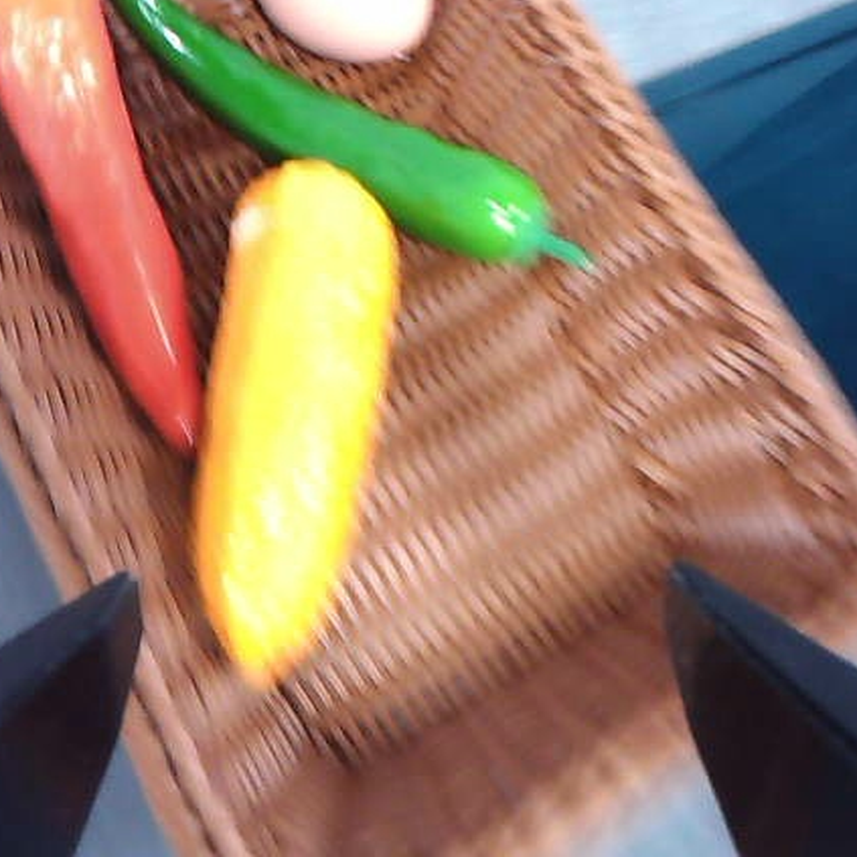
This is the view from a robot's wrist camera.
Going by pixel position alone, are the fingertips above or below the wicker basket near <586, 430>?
below
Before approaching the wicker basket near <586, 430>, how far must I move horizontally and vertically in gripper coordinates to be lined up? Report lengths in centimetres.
right: 5.7 centimetres, down: 5.0 centimetres
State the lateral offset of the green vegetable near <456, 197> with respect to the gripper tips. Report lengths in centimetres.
right: 1.4 centimetres
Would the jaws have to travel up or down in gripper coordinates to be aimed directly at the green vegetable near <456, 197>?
up
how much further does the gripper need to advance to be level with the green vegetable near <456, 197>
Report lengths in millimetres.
approximately 172 millimetres
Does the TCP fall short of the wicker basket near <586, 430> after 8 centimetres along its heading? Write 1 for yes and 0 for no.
1
